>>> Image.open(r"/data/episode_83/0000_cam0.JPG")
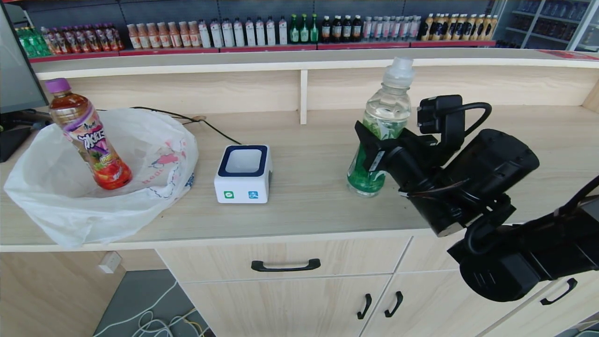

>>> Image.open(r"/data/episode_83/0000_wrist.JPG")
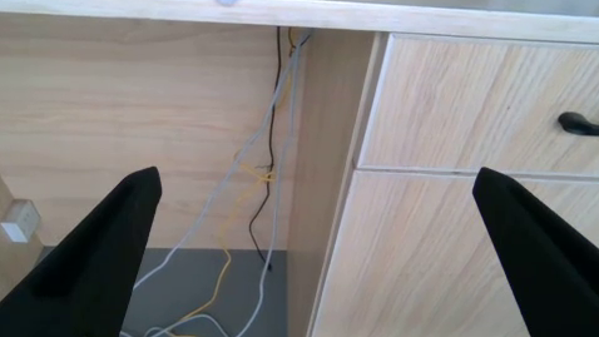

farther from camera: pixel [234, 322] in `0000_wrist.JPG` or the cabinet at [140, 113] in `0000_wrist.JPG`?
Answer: pixel [234, 322] in `0000_wrist.JPG`
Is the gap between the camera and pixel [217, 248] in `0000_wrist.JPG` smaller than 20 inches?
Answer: no
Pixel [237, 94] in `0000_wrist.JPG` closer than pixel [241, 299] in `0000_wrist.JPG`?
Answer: yes
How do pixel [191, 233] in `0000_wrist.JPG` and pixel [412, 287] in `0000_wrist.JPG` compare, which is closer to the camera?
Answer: pixel [412, 287] in `0000_wrist.JPG`
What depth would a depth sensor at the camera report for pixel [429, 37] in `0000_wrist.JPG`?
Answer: 11.4 inches
